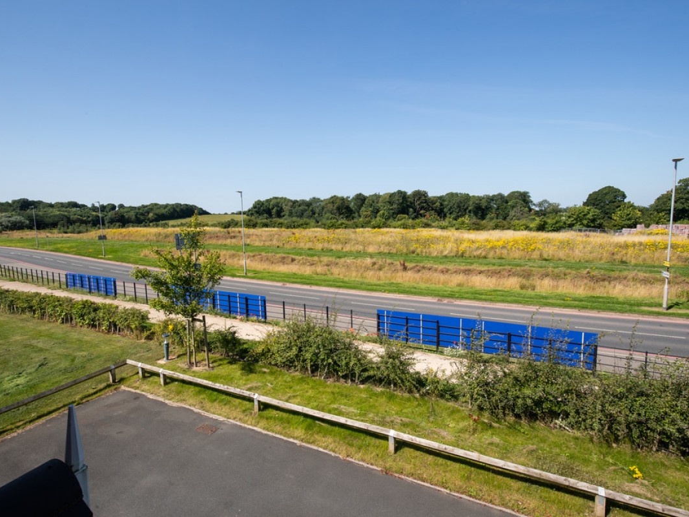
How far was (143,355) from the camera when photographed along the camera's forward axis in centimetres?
1603

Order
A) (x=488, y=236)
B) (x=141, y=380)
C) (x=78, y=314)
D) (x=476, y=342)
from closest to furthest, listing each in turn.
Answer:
(x=476, y=342)
(x=141, y=380)
(x=78, y=314)
(x=488, y=236)

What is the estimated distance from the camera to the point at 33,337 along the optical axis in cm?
1893

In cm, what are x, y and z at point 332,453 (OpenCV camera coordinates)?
(-30, 462, 946)

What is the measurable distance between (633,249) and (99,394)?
153 ft

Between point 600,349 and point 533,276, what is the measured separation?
645 inches

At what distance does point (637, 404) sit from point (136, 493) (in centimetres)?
1108

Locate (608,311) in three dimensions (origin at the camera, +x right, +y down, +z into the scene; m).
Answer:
(15.03, 3.05, 23.29)

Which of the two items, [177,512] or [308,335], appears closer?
[177,512]

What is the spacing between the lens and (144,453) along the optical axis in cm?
944

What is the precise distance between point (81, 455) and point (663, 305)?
28739mm

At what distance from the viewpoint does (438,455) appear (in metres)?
9.23

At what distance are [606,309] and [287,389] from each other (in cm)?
2024

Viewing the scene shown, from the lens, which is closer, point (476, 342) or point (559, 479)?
point (559, 479)

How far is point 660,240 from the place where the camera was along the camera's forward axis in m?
42.7

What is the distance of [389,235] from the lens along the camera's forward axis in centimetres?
5752

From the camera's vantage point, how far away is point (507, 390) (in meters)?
10.6

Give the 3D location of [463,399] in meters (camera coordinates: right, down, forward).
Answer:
(3.29, 3.93, 11.24)

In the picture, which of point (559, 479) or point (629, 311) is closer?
point (559, 479)

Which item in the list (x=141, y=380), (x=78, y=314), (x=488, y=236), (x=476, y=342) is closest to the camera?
(x=476, y=342)

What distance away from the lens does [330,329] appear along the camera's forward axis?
13.6 meters

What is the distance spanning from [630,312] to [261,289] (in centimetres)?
2422

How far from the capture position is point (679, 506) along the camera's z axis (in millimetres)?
7561
